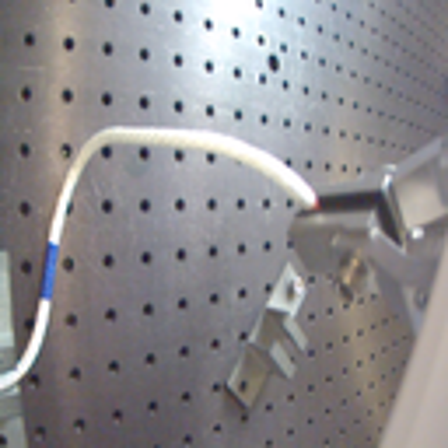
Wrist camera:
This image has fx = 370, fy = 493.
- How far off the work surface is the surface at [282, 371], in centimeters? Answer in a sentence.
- It's 2.7 cm up.
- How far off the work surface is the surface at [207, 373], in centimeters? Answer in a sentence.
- It's 0.0 cm up.
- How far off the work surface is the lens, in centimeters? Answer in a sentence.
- The camera is at 21.7 cm.
